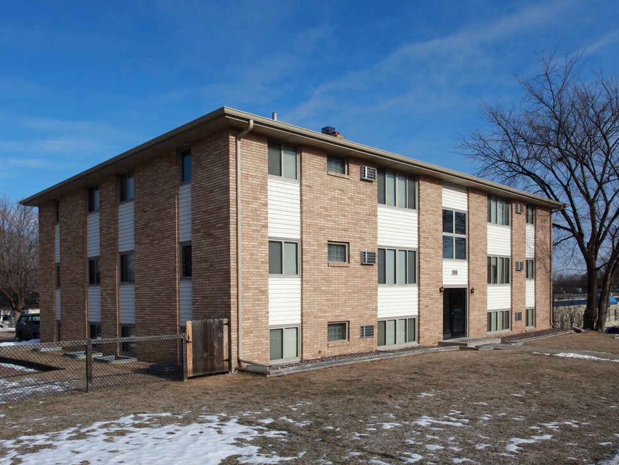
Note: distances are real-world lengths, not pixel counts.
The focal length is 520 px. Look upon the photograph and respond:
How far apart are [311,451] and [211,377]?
622 centimetres

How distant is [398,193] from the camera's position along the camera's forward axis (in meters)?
17.7

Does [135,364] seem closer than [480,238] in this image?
Yes

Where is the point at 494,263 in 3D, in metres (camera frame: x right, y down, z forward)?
(7.95, 1.34, 22.40)

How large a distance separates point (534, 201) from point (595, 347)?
313 inches

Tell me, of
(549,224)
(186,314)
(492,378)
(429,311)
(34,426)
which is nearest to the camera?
(34,426)

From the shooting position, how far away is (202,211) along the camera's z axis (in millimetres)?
13778

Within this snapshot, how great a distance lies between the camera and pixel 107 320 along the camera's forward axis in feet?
58.0

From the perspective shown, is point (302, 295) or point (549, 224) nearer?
point (302, 295)

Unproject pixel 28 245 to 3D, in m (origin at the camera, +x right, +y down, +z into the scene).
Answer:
(-27.44, 1.28, 50.32)

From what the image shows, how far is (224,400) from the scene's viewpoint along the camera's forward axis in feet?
30.6

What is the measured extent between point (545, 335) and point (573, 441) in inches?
704

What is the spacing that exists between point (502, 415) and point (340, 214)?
27.7ft

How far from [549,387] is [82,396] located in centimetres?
931

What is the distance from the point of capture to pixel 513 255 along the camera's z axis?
23.5 metres

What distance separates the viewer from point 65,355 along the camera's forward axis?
58.6 feet

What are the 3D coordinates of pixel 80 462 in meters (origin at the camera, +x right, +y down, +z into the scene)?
(-2.52, 2.53, 5.70)

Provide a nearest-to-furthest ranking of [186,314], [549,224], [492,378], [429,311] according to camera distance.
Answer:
[492,378], [186,314], [429,311], [549,224]

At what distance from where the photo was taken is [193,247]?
45.9 ft

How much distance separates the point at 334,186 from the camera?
1548cm

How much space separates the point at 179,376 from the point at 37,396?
3.22 m

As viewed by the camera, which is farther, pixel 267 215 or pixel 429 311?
pixel 429 311

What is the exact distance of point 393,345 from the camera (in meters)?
17.2
